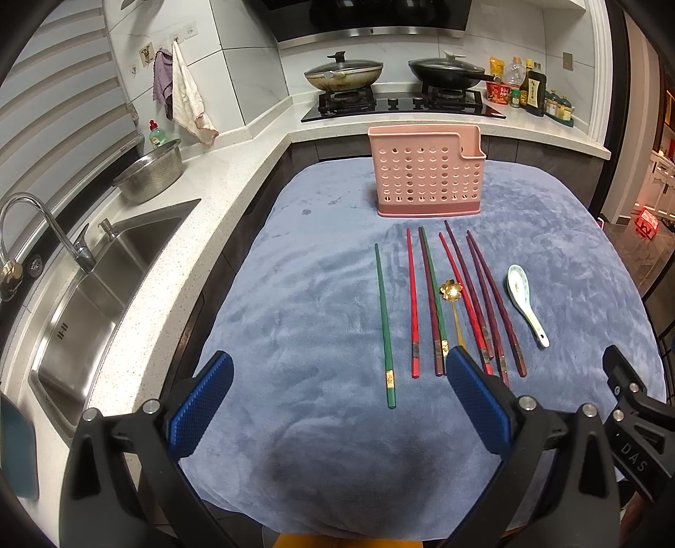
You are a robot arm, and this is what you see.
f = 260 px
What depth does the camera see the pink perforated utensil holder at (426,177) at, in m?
0.366 meters, roughly.
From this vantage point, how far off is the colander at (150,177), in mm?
The colander at (150,177) sits about 580 millimeters away.
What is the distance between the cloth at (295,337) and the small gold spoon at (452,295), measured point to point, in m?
The distance is about 0.196 meters.
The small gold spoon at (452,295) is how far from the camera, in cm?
29.3 centimeters or so.
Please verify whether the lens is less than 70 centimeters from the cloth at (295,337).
Yes
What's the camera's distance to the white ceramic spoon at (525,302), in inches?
Its depth is about 10.5 inches.
